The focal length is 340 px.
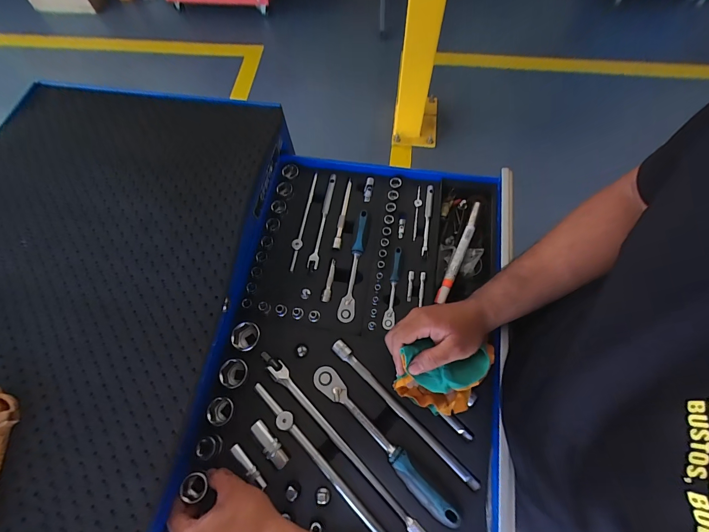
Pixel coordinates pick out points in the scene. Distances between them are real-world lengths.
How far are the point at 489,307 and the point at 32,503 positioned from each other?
0.56 meters

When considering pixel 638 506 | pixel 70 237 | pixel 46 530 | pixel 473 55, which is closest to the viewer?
pixel 638 506

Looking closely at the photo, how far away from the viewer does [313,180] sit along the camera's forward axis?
60.8cm

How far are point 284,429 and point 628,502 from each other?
1.157 ft

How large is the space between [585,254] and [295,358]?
0.40 m

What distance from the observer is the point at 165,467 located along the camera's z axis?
0.36 meters

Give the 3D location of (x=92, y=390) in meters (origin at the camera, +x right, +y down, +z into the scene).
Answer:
(-0.313, 0.149, 0.400)

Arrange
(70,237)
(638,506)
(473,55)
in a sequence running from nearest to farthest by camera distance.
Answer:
(638,506) < (70,237) < (473,55)

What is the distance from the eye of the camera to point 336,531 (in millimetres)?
394

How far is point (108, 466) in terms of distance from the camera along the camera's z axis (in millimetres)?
366

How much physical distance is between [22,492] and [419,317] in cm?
47.5

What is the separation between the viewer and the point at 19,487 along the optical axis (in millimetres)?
362

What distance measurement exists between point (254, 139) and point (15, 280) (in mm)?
383

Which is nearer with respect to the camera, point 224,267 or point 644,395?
point 644,395

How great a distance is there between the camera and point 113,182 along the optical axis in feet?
1.61

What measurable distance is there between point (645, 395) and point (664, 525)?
6.8 centimetres

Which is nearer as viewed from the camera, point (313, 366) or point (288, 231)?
point (313, 366)

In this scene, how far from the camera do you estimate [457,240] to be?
1.845 ft

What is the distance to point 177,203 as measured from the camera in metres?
0.47

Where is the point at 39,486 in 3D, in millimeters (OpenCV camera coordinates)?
(-341, 239, 363)

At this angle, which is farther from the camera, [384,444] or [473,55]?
[473,55]

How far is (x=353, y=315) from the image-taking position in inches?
19.71

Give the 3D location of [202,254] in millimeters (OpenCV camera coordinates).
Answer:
(-203, -16, 447)
